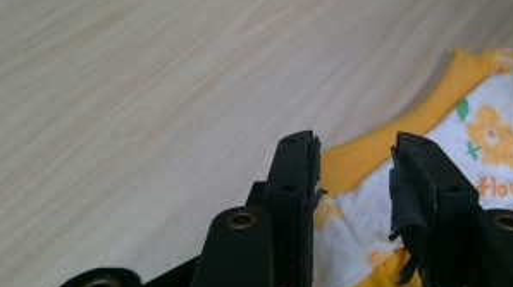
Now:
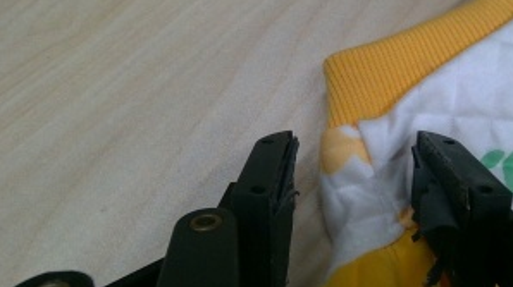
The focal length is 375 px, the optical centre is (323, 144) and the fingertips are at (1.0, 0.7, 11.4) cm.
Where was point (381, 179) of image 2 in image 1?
[352, 232]
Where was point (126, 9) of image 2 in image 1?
[181, 118]
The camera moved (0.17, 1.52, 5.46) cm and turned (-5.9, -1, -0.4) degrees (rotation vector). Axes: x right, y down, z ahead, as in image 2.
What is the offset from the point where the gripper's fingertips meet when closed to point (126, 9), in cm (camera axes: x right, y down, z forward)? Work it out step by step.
Same point in image 1: (181, 118)
Lens distortion: small
With the camera's turn undone = (181, 118) rotated by (5.9, 1, 0.4) degrees = (187, 78)
Disparity in y = 78 - 9 = 69 px
Pixels from centre = 78 - 144 = -66 px
Depth = (focal length * move down - pixels from centre * move ahead) / disparity = (375 * 1.52 - (-66) * 5.46) / 69 = (570 - (-360.36)) / 69 = 930.36 / 69 = 13.5 cm
Right of the camera = (x - centre x) * depth / focal length = (126 - 323) * 13.5 / 375 = -7.1 cm
Down from the camera = (y - centre y) * depth / focal length = (9 - 144) * 13.5 / 375 = -4.9 cm
Offset = (right, down, depth) - fingertips = (-7.1, -4.9, 13.5) - (1.0, 0.7, 11.4) = (-8.1, -5.6, 2.1) cm
Between the fingers? no
